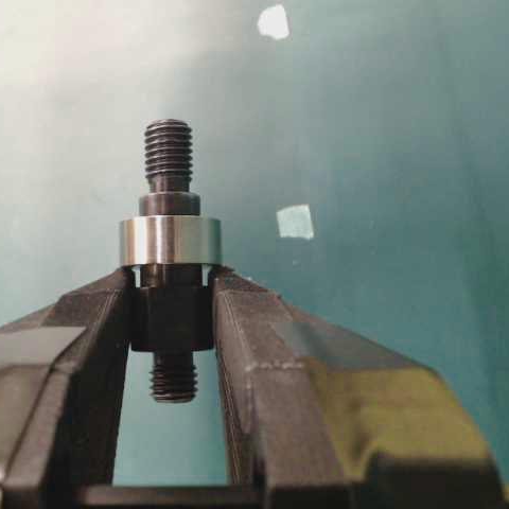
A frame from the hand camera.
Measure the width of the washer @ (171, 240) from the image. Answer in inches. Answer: 0.4in
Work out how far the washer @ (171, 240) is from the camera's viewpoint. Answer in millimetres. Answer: Close to 157mm.
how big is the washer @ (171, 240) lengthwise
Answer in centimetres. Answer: It measures roughly 2.3cm.
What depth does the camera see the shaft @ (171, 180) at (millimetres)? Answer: Somewhere near 162mm.
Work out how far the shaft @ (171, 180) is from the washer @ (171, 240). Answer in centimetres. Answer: It's about 1.5cm.
